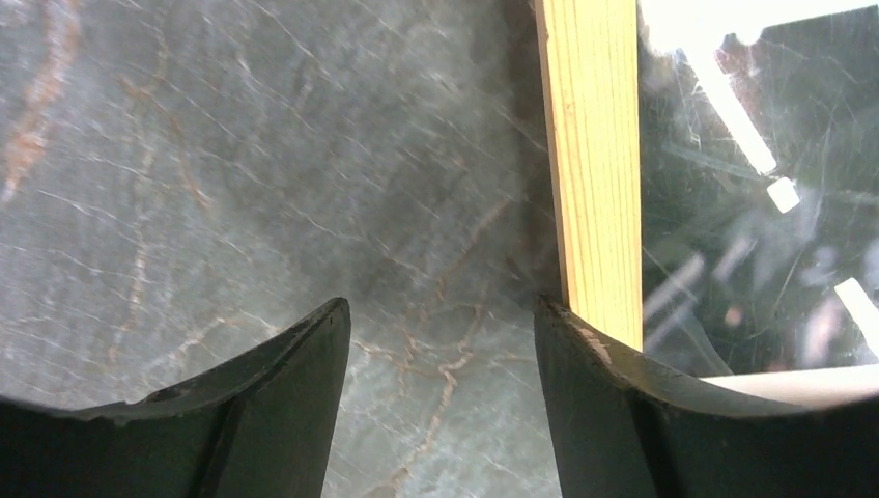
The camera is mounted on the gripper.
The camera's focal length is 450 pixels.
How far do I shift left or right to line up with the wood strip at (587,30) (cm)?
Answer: 3.9 centimeters to the right
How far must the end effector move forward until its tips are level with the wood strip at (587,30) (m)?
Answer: Roughly 0.037 meters
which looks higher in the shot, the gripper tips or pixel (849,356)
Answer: The gripper tips
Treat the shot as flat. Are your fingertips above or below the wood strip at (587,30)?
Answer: Below
